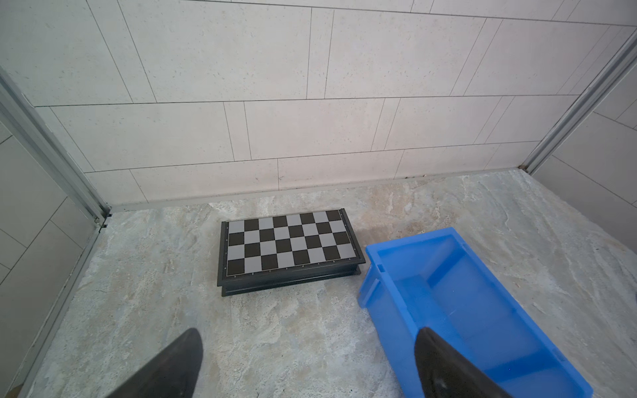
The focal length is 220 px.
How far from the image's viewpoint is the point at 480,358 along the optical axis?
317 millimetres

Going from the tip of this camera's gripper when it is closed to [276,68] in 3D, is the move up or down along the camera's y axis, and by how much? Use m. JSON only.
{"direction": "up", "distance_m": 0.274}

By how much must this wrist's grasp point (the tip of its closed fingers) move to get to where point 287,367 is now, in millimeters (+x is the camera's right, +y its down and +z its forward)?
(-33, 159, 211)

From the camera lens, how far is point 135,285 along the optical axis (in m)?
0.369

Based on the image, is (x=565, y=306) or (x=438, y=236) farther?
(x=565, y=306)

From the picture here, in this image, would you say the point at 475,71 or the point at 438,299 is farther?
the point at 475,71

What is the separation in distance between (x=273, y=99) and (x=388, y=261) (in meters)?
0.340

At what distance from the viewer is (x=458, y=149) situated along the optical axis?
60.6 centimetres

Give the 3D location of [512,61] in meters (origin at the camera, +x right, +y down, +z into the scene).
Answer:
(0.427, -0.287, 0.474)

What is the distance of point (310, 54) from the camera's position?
1.268 ft

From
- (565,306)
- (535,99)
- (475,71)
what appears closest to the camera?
(565,306)

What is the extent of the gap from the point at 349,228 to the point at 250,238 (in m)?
0.184

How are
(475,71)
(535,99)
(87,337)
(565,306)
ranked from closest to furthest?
(87,337) → (565,306) → (475,71) → (535,99)

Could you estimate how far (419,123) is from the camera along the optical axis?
52.8 centimetres

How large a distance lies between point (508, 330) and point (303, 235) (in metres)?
0.308

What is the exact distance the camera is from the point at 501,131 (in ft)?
1.964

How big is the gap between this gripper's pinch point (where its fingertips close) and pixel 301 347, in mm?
270

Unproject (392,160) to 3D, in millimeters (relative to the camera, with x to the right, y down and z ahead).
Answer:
(214, -110, 587)

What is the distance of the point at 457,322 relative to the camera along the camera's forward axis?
1.143 ft

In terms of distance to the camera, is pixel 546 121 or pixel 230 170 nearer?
pixel 230 170

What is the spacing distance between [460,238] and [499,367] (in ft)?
0.527

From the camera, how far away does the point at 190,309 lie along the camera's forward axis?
0.348m

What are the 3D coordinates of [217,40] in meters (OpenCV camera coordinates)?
(-0.146, -0.240, 0.347)

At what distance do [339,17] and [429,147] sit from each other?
1.230 ft

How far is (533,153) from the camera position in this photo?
685 mm

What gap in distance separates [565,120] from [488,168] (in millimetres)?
204

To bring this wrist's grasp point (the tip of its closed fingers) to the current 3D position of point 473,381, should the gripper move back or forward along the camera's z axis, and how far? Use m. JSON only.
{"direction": "back", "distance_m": 0.031}
